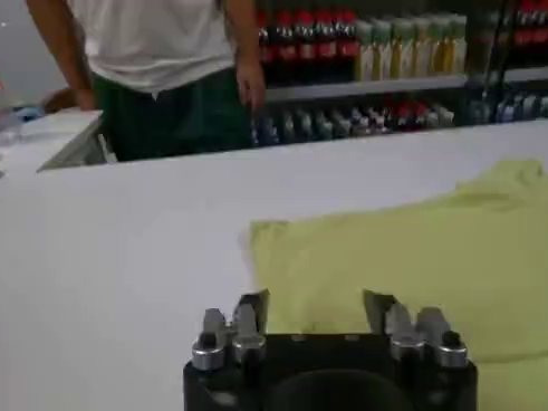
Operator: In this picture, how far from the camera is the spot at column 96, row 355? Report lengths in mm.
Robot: Looks like 298 mm.
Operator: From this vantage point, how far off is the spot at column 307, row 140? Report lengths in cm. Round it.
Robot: 141 cm.
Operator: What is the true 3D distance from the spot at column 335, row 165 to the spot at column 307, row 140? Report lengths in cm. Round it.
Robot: Best guess: 86 cm.
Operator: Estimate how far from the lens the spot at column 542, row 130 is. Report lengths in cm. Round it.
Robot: 65 cm.
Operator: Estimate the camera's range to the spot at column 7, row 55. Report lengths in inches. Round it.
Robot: Maybe 67 in.
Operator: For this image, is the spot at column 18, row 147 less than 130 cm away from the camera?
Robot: yes
